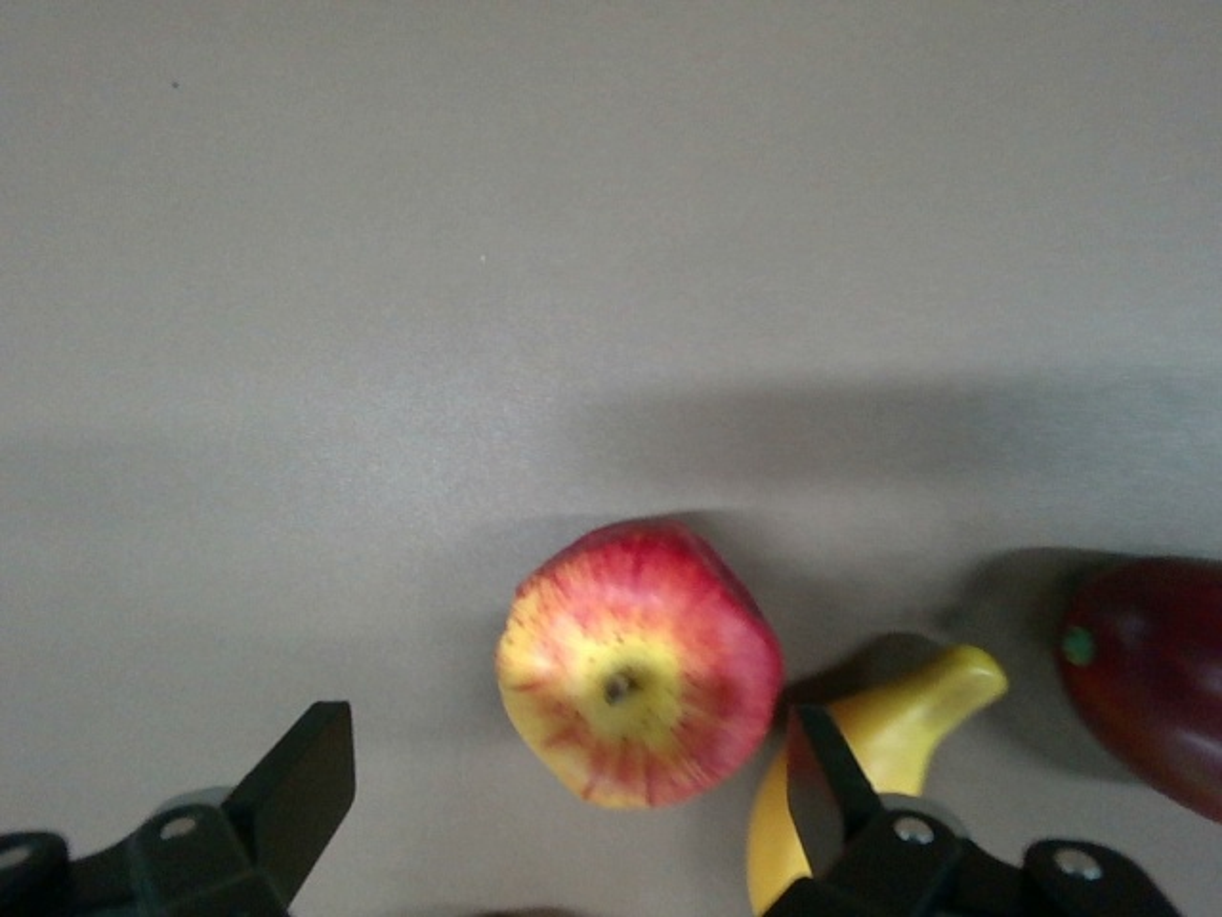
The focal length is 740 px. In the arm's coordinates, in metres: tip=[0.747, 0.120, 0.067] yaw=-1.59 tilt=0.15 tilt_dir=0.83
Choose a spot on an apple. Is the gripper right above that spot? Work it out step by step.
Apple: at (638, 658)
Where the gripper would land: (572, 743)
Offset right in the picture: about 0.015 m
Offset up in the picture: about 0.019 m
Picture right, in the arm's axes = (cos(yaw), sin(yaw)) = (cos(-1.59), sin(-1.59)) = (-0.019, -1.000)
Picture up, in the arm's axes = (-sin(yaw), cos(yaw)) = (1.000, -0.019)
Move = offset right * picture right + offset up * picture up = 0.015 * (-0.019, -1.000) + 0.019 * (1.000, -0.019) = (0.019, -0.015) m
Goal = tip + move = (0.747, 0.120) + (0.019, -0.015) = (0.766, 0.105) m
Distance to move = sqrt(0.019^2 + (-0.015)^2) = 0.024 m
Lined up (within 0.02 m)? 0.024 >= 0.02, so no
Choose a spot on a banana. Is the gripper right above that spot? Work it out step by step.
Banana: at (892, 725)
Where the gripper would land: (572, 743)
Offset right in the picture: about 0.079 m
Offset up in the picture: about -0.007 m, after correcting for the viewing angle (in raw pixels, the point is above the landing spot)
Picture right, in the arm's axes = (cos(yaw), sin(yaw)) = (cos(-1.59), sin(-1.59)) = (-0.019, -1.000)
Picture up, in the arm's axes = (-sin(yaw), cos(yaw)) = (1.000, -0.019)
Move = offset right * picture right + offset up * picture up = 0.079 * (-0.019, -1.000) + (-0.007) * (1.000, -0.019) = (-0.009, -0.079) m
Goal = tip + move = (0.747, 0.120) + (-0.009, -0.079) = (0.738, 0.041) m
Distance to move = sqrt((-0.009)^2 + (-0.079)^2) = 0.080 m
Lined up (within 0.02 m)? 0.080 >= 0.02, so no
